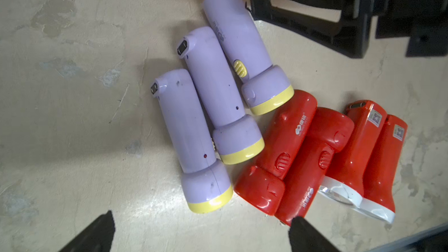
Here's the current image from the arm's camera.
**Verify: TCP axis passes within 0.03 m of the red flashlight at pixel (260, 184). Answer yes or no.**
No.

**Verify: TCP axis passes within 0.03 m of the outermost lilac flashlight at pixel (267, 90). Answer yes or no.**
No.

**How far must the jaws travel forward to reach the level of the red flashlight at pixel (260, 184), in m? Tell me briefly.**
0.071 m along the approach axis.

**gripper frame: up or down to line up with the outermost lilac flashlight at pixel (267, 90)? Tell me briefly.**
The gripper should go up.

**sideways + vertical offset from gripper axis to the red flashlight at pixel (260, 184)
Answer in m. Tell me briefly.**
Go 0.053 m right and 0.044 m down.

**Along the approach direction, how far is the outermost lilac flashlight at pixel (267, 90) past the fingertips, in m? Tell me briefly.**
0.108 m ahead.

